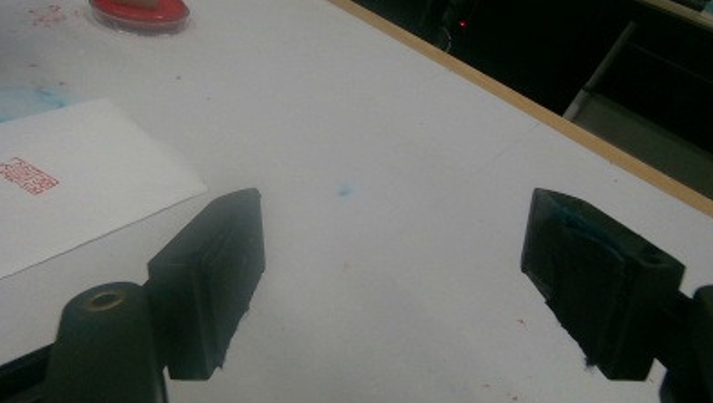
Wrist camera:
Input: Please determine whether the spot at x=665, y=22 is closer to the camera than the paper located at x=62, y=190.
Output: no
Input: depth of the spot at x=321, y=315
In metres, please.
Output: 0.187 m.
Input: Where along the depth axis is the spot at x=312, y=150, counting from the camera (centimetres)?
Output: It's 28.1 cm away.
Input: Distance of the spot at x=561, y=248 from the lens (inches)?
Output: Maybe 3.2 in.
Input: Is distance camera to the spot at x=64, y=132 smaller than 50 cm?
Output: yes
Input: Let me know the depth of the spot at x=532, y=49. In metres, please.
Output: It's about 1.636 m away.
